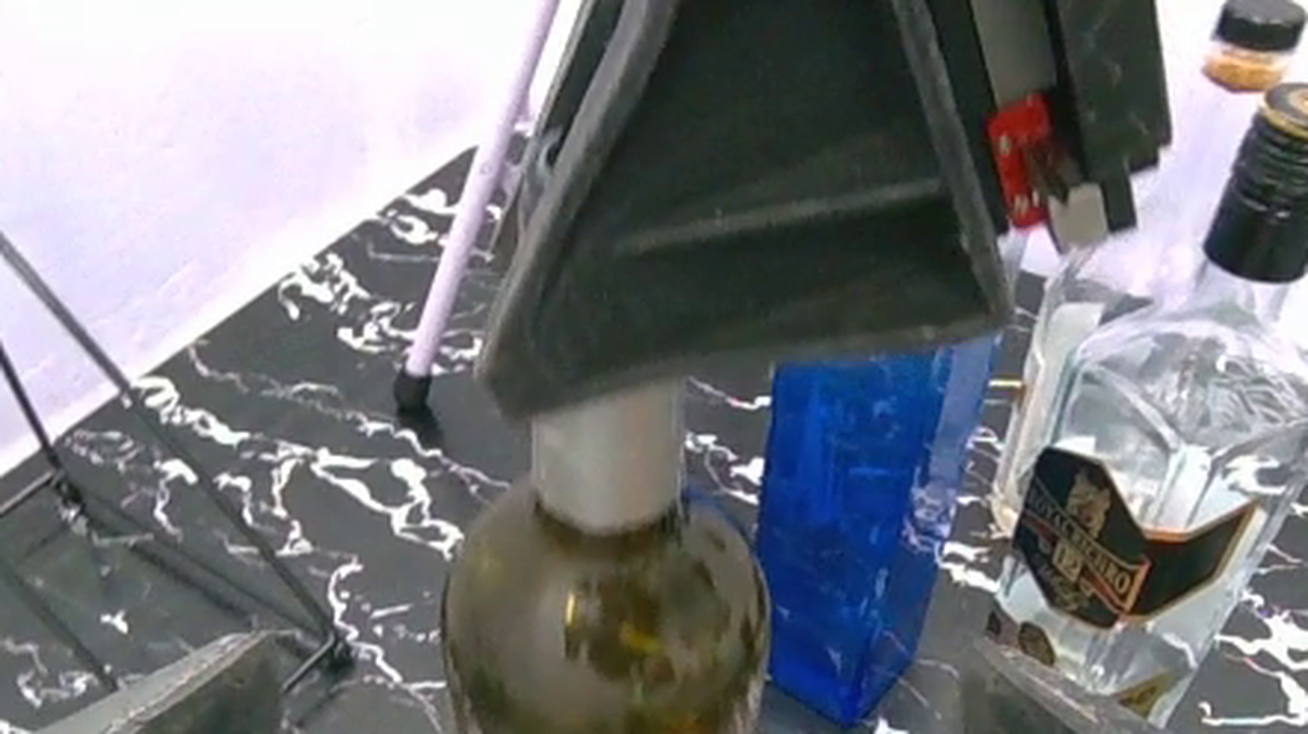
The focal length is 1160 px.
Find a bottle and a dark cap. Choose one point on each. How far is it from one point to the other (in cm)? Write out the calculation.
Bottle: at (1191, 424), depth ≈ 34.1 cm
Dark cap: at (1256, 25), depth ≈ 40.1 cm
Offset in the image plane ≈ 15.4 cm
Depth offset = 40.1 - 34.1 = 6.0 cm
Straight-line distance = sqrt(offset in the image plane^2 + depth offset^2) = sqrt(15.4^2 + 6.0^2) = 16.5 cm
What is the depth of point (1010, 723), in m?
0.129
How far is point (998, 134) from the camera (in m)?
0.149
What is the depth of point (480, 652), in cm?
24.2
